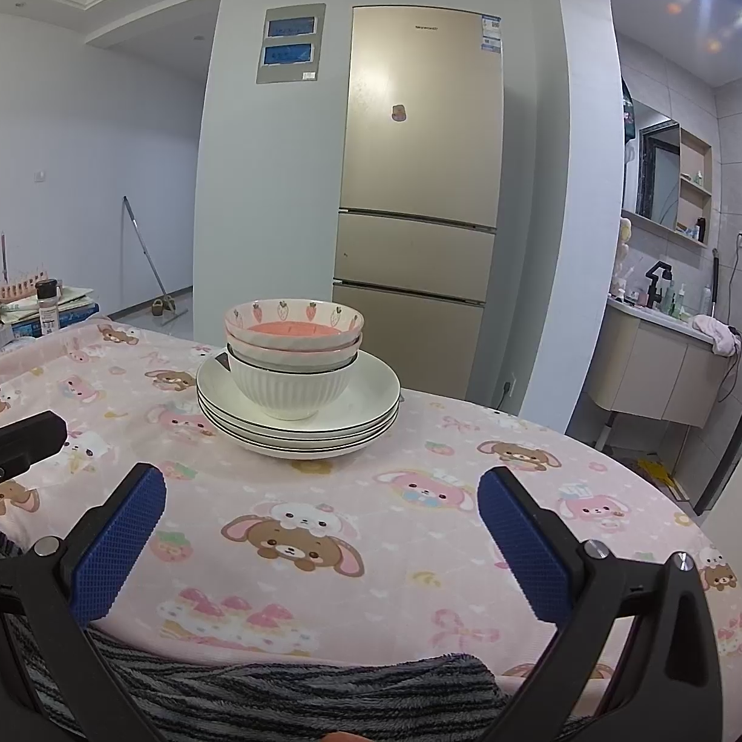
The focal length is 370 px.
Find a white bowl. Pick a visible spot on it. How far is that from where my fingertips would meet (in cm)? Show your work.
Where the fingertips would meet: pixel (321, 461), depth ≈ 12.9 cm
White bowl: pixel (288, 396), depth ≈ 29.9 cm
Forward = object depth - fingertip depth = 29.9 - 12.9 = 17.0 cm
Right of the fingertips ≈ -2.5 cm
Down from the fingertips ≈ -0.7 cm
Total distance = √(forward² + right² + down²) = √(17.0² + (-2.5)² + (-0.7)²) = 17.2 cm
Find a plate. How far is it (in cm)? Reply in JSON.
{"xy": [372, 393], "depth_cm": 39.1}
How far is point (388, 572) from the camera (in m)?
0.212
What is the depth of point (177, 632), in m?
0.153
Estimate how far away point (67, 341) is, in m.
0.485
